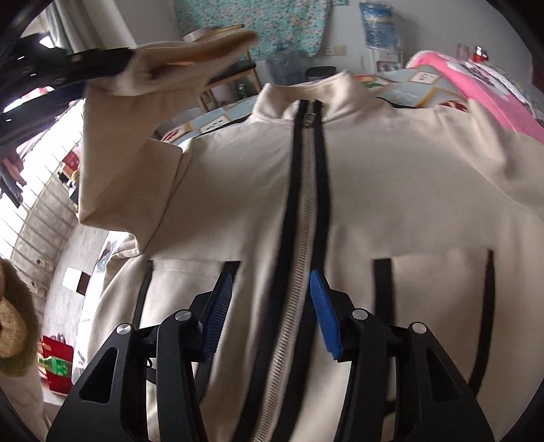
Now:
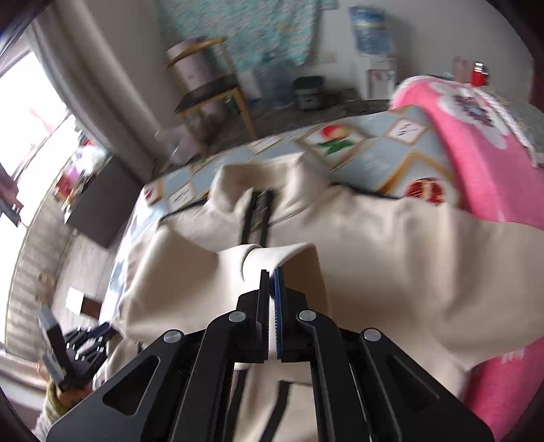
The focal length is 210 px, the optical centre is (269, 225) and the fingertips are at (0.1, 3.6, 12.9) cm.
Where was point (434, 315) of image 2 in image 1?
[494, 175]
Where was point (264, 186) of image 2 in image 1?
[310, 98]
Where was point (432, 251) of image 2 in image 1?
[474, 136]
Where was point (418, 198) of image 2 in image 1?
[449, 107]
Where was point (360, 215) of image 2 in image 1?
[404, 118]
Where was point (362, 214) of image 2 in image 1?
[405, 118]
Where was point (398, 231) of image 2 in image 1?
[441, 122]
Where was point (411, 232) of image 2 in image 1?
[452, 124]
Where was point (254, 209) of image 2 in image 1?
[305, 112]
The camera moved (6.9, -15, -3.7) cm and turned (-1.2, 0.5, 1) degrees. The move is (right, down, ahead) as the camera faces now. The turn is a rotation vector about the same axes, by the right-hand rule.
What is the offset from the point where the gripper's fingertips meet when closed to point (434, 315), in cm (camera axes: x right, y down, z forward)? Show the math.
In image 1: (494, 175)
Lens distortion: too large to triangulate
Depth ≈ 15.0 cm
Right of the camera ≈ 16.9 cm
Down from the camera ≈ 9.3 cm
Offset = (right, down, depth) - fingertips = (16.9, 9.3, 15.0) - (0.1, 3.6, 12.9) = (16.8, 5.7, 2.1) cm
Would closing now pinch that exact spot? no
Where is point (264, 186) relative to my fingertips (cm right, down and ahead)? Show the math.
In image 1: (310, 98)
Lens distortion: too large to triangulate
Depth ≈ 33.8 cm
Right of the camera = (x - centre x) · depth / focal length = (264 - 269) · 33.8 / 210 = -0.8 cm
Down from the camera = (y - centre y) · depth / focal length = (186 - 225) · 33.8 / 210 = -6.3 cm
Offset = (right, down, depth) - fingertips = (-0.8, -6.3, 33.8) - (0.1, 3.6, 12.9) = (-0.9, -9.9, 20.9) cm
Would closing now pinch that exact spot? no
